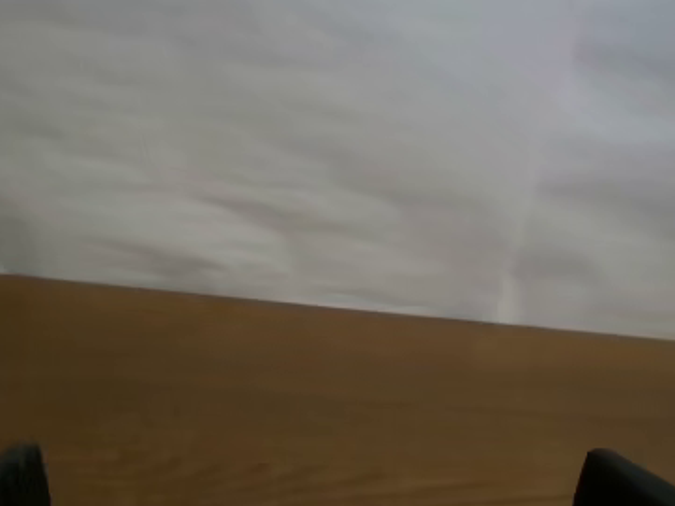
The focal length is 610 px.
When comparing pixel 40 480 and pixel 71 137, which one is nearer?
pixel 40 480

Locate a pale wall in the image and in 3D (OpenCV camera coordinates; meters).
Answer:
[318, 94], at (-0.019, -0.154, 0.592)

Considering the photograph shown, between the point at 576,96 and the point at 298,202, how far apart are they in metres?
0.30

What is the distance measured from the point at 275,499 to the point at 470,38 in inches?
17.43

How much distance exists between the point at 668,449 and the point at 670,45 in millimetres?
377

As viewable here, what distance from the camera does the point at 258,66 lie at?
575 millimetres

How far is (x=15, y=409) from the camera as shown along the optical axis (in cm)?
44.6

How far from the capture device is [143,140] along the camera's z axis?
0.59m

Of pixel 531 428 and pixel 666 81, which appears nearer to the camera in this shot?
pixel 531 428

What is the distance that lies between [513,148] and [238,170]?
0.28 m

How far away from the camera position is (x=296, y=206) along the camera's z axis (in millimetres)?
638

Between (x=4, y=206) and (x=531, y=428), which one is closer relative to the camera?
(x=531, y=428)

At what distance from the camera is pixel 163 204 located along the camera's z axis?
2.048 ft

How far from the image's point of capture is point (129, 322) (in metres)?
0.59

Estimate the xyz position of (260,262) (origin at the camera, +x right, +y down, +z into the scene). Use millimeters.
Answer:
(-85, 10, 661)

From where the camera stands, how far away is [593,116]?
624 mm

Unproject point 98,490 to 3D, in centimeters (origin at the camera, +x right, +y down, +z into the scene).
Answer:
(-15.8, 15.7, 38.7)

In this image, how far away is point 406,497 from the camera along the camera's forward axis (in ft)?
1.40
